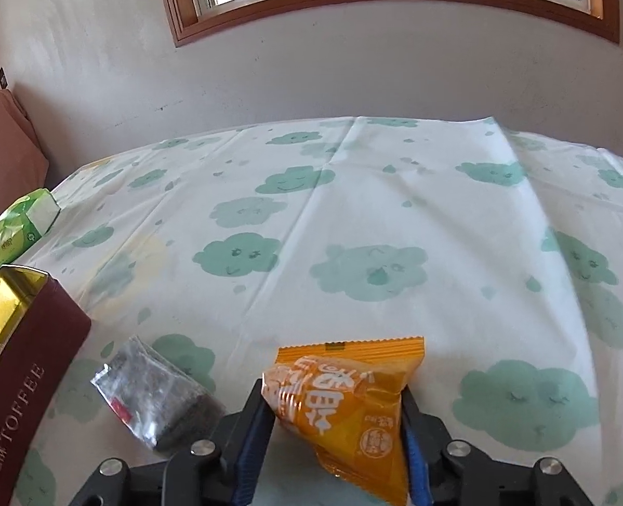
- Please compare the spot at 173,113 and the spot at 252,191 and say which is nearer to the camera.
- The spot at 252,191.
- Estimate depth: the red label at 121,410.
- 10.7 cm.
- The orange crinkle-edged foil snack packet at 352,411 or the spot at 64,388, which one's closer?
- The orange crinkle-edged foil snack packet at 352,411.
- How much distance separates the camera from the spot at 288,337?
- 15.5 cm.
